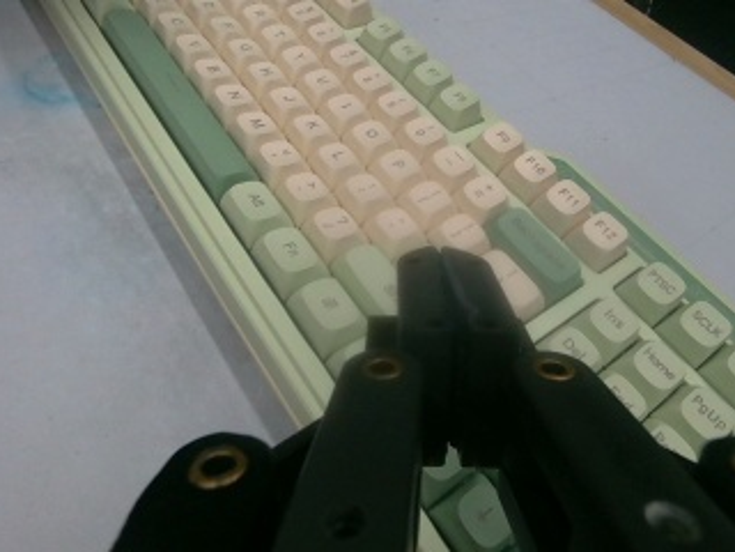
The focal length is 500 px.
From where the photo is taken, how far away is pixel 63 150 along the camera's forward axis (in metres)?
0.209

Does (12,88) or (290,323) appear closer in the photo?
(290,323)

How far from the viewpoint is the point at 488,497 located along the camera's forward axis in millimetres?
124

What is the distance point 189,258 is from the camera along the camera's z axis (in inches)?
7.38

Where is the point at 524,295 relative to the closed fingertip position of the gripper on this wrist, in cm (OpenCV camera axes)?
(3.6, 0.0, 5.0)

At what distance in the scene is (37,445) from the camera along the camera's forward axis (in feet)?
0.468

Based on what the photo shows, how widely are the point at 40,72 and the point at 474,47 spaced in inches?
9.58

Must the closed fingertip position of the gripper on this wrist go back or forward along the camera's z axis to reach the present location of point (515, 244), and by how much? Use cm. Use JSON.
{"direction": "forward", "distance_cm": 6.1}

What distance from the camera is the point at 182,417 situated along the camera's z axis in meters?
0.153

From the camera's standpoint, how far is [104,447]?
14.5 centimetres

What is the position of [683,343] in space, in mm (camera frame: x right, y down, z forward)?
(106, 23, 160)

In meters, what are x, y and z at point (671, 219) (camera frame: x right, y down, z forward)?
(0.161, -0.030, 0.253)

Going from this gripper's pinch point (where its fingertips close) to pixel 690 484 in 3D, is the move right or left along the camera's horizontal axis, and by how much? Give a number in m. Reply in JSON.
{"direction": "right", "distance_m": 0.018}

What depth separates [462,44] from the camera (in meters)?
0.322

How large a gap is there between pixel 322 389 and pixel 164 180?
0.324 ft

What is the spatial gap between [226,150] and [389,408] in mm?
145

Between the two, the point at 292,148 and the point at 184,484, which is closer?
the point at 184,484

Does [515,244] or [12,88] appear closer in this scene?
[515,244]

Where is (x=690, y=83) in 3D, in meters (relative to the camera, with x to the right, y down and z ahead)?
(0.238, -0.142, 0.351)

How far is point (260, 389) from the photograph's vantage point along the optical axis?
0.532 feet

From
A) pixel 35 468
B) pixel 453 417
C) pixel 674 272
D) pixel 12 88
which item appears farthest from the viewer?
pixel 12 88

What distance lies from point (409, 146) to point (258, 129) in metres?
0.059

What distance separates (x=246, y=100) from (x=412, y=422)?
17.3cm

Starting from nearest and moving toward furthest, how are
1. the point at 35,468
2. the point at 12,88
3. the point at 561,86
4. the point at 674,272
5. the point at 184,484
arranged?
the point at 184,484, the point at 35,468, the point at 674,272, the point at 12,88, the point at 561,86

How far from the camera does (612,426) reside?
59 mm

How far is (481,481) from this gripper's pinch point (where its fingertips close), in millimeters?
51

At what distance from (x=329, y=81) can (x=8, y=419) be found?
0.165 m
